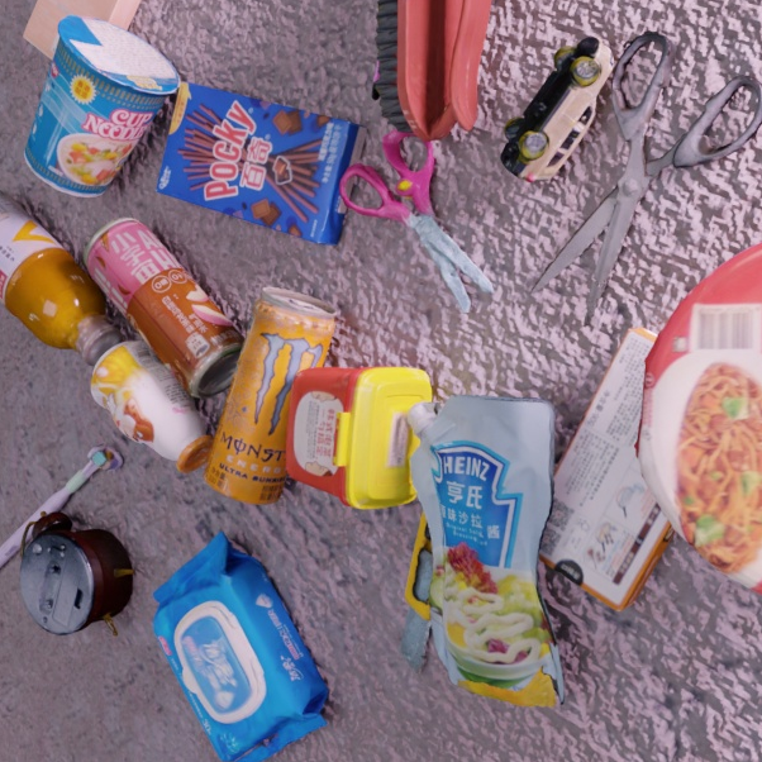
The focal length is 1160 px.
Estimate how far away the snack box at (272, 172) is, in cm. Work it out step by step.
Edge pixels: (159, 169), (344, 215)
Real span across the line of sight ≈ 13.7 cm
Span in the image = sqrt((344 - 159)^2 + (215 - 169)^2) = 191 px
Distance from the camera = focal length * real span / span in the image = 1160 * 13.7 / 191 = 83.2 cm
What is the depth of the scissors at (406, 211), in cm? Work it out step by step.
Edge pixels: (354, 163), (492, 291)
Real span across the line of sight ≈ 12.4 cm
Span in the image = sqrt((492 - 354)^2 + (291 - 163)^2) = 188 px
Distance from the camera = focal length * real span / span in the image = 1160 * 12.4 / 188 = 76.5 cm
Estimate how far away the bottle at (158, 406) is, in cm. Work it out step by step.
Edge pixels: (105, 351), (200, 466)
Real span across the line of sight ≈ 11.2 cm
Span in the image = sqrt((200 - 105)^2 + (466 - 351)^2) = 149 px
Distance from the camera = focal length * real span / span in the image = 1160 * 11.2 / 149 = 87.2 cm
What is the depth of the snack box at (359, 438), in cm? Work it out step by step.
Edge pixels: (287, 398), (434, 397)
Real span across the line of sight ≈ 9.7 cm
Span in the image = sqrt((434 - 287)^2 + (398 - 397)^2) = 147 px
Distance from the camera = focal length * real span / span in the image = 1160 * 9.7 / 147 = 76.5 cm
